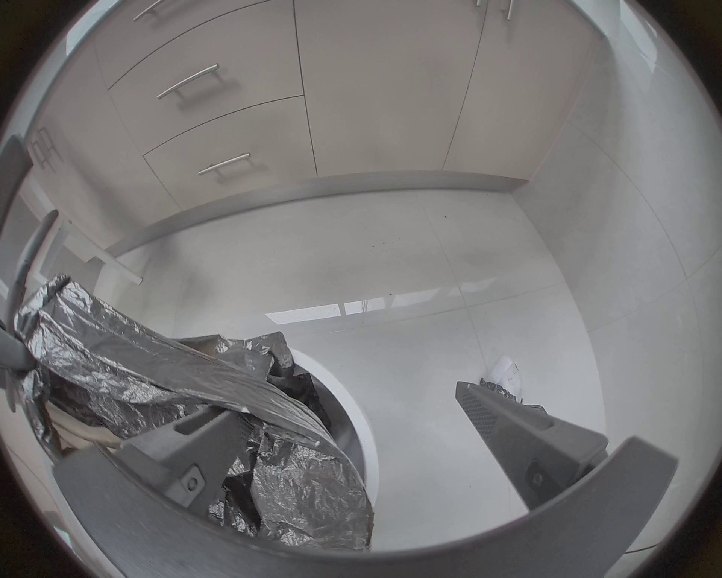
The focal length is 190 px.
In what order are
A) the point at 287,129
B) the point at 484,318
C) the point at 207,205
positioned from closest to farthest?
the point at 287,129 < the point at 484,318 < the point at 207,205

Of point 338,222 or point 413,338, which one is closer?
point 413,338

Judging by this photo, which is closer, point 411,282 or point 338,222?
point 411,282

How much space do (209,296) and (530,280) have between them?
951mm

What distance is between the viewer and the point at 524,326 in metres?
0.433

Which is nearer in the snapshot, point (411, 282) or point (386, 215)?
point (411, 282)

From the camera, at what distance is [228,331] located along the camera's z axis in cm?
41.8

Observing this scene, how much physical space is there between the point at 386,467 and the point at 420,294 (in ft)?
1.291

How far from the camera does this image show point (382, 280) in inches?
19.04

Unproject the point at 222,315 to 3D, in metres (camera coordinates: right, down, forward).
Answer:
(-0.361, 0.068, 0.436)

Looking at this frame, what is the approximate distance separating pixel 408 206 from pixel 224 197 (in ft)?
1.899

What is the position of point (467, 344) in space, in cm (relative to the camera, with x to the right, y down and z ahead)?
(25.0, 13.1, 41.6)

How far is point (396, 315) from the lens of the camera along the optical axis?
44.6 cm

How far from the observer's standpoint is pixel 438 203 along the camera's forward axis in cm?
61.7

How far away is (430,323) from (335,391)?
1.107 ft

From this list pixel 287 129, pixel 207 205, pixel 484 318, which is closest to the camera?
pixel 287 129

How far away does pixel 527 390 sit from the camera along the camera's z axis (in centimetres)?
36.0

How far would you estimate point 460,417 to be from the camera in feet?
1.139

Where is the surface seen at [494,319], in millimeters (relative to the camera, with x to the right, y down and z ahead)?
(343, 78, 442)

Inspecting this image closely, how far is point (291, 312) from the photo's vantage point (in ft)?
1.456

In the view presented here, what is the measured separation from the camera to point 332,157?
44.9cm

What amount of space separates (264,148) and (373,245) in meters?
0.380

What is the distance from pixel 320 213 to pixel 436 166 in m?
0.385
